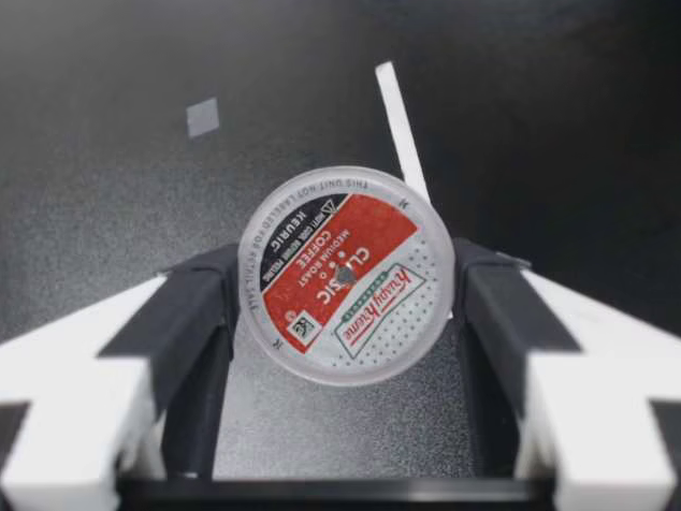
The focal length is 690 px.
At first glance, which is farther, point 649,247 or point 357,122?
point 357,122

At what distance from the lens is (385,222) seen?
4.59 inches

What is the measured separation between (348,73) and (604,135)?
5.48 inches

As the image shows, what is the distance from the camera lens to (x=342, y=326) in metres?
0.12

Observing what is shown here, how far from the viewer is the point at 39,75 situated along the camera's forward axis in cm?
46.1

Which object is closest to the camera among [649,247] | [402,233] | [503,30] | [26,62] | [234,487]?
[234,487]

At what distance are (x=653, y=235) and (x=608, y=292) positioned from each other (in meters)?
0.03

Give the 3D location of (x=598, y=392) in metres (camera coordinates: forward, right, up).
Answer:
(0.065, 0.024, -0.013)

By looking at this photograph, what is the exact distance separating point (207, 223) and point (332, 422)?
0.424 ft

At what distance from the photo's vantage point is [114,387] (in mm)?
66

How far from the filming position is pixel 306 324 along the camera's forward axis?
0.392 ft

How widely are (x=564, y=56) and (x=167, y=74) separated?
232 mm

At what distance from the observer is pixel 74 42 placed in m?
0.46

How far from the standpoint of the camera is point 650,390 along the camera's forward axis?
0.07 m

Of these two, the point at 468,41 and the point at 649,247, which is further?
the point at 468,41

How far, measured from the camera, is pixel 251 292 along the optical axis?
0.12m

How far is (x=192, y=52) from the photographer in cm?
42.2

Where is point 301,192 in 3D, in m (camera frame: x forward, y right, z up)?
(0.118, -0.007, 0.011)

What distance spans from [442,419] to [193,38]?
0.923ft

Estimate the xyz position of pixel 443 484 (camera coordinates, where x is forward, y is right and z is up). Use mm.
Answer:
(63, 10, -21)

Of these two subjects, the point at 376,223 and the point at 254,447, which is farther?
the point at 254,447

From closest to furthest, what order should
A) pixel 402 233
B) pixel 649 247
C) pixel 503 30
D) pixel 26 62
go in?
pixel 402 233 → pixel 649 247 → pixel 503 30 → pixel 26 62

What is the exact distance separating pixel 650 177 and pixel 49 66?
380mm
